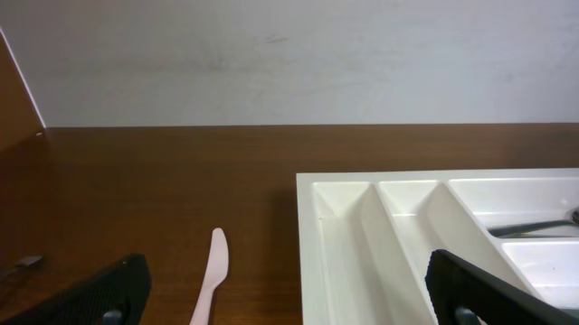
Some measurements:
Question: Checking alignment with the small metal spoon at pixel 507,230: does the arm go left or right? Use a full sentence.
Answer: The small metal spoon at pixel 507,230 lies to the gripper's right.

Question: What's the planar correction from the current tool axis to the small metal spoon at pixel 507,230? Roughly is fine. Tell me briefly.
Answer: You'd move 26 centimeters to the right and 15 centimeters down.

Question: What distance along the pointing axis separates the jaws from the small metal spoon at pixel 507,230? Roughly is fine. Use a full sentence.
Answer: Along the gripper's pointing direction, the small metal spoon at pixel 507,230 lies ahead of the fingertips by 20 centimeters.

